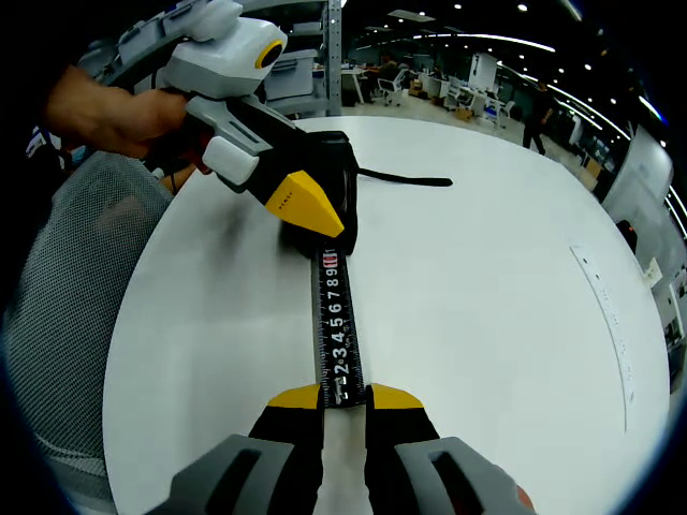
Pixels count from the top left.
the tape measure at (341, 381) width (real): 2.2 cm
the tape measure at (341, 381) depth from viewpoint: 11.0 cm
